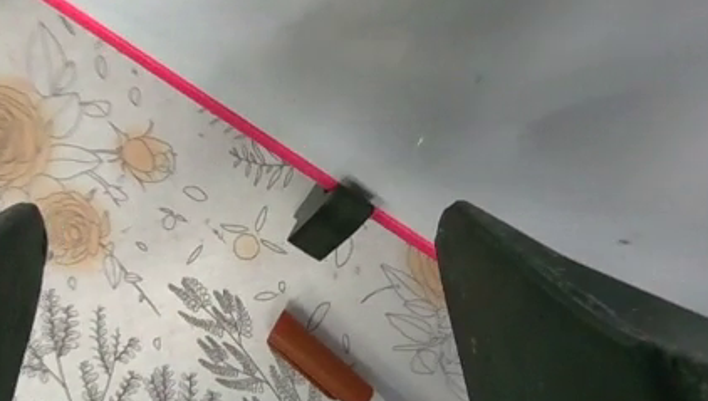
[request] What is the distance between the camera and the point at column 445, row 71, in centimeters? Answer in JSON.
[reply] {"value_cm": 17.1}
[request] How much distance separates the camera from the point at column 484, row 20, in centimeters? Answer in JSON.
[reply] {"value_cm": 15.6}
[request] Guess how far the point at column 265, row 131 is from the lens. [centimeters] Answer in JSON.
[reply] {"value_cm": 21.5}
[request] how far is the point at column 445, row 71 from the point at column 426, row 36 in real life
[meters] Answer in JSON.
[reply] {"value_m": 0.010}
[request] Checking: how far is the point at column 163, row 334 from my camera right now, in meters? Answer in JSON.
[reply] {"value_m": 0.260}
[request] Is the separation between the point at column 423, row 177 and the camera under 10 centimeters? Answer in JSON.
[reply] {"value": false}
